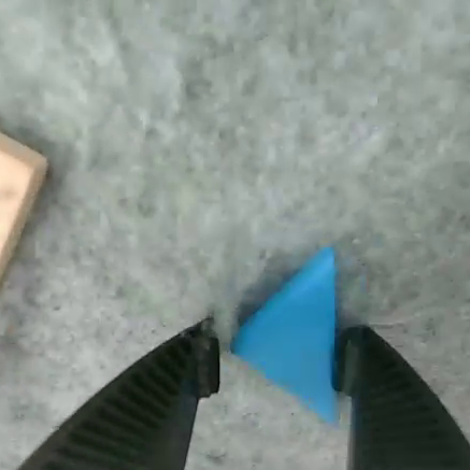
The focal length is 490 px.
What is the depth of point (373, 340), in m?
0.113
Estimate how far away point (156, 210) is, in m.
0.107
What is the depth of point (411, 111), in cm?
9.7
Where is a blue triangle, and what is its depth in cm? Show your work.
Position in the image: (295, 328)
Endpoints: (237, 334), (335, 334)
Apparent span = 335 - 237 = 98 px
Actual span: about 2.3 cm
Depth = focal length * actual span / apparent span = 490 * 2.3 / 98 = 11.5 cm
